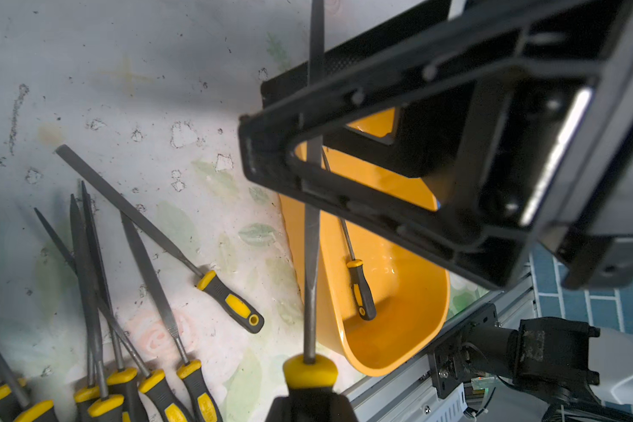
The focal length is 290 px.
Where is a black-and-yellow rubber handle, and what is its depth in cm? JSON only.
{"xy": [240, 310], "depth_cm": 22.3}
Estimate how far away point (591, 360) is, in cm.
29.8
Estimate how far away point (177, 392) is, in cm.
20.6
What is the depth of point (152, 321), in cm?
20.2
